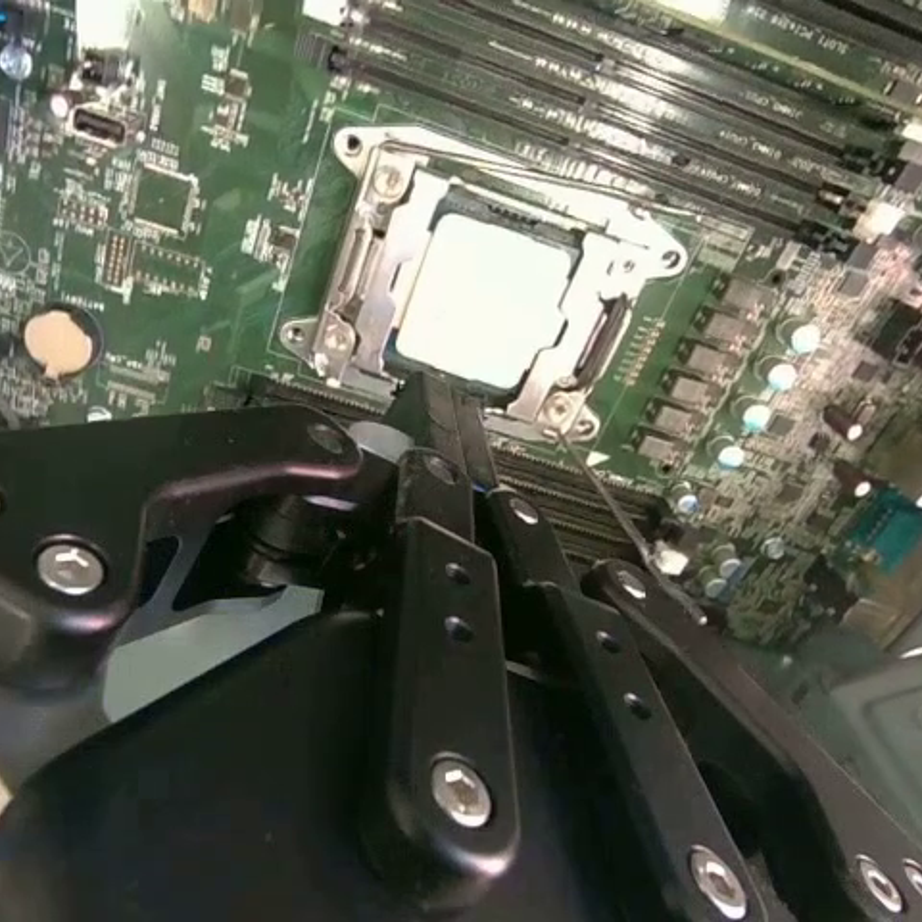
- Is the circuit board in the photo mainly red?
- No, it's green.
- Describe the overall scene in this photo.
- A black robotic gripper with metal screws reaches over a green computer motherboard. Its tips are next to a processor seated in a metal socket frame, with long memory slots on either side. Small chips, capacitors and a coin-cell battery are spread around the board.
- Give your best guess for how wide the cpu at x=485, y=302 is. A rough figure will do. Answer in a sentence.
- The true width of the cpu at x=485, y=302 is 4 centimetres.
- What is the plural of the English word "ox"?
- Oxen
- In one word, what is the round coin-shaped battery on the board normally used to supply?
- Power
